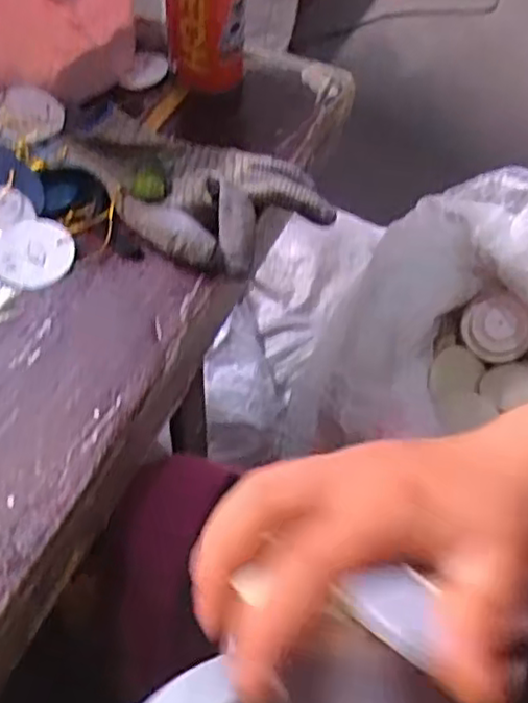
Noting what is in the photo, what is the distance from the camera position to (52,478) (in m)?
0.39

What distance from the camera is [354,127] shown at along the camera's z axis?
5.694ft

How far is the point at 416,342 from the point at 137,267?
34.4cm

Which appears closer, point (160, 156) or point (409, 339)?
point (160, 156)

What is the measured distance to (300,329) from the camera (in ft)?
3.04

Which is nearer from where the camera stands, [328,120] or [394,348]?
[328,120]

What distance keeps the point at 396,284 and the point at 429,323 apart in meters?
0.06

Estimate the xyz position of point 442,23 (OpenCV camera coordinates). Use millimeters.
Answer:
(429, -786, 1654)

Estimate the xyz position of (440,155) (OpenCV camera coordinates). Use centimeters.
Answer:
(46.3, -51.2, 181.3)

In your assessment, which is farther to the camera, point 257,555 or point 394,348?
point 394,348

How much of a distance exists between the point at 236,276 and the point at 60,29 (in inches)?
8.79

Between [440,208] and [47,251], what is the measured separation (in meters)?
0.43

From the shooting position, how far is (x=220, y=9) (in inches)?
21.50

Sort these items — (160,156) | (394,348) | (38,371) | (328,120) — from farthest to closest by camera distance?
(394,348) > (328,120) > (160,156) > (38,371)

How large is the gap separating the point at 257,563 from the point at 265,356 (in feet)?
2.25

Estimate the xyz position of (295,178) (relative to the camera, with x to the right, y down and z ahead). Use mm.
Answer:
(24, -129, 520)

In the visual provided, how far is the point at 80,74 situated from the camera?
22.59 inches

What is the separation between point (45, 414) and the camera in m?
0.42

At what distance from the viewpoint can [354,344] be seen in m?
0.70

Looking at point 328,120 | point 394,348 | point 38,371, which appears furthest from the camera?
point 394,348

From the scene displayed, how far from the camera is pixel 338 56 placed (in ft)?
5.32

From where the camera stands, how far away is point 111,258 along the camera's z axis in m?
0.49

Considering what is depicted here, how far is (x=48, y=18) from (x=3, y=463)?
31.3cm
